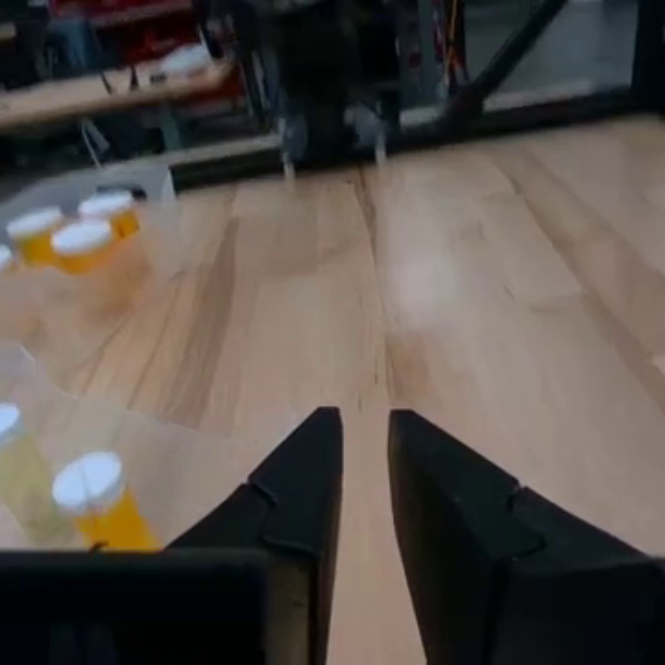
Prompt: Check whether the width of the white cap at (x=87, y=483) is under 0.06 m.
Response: Yep

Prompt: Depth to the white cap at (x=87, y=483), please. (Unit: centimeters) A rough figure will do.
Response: 22

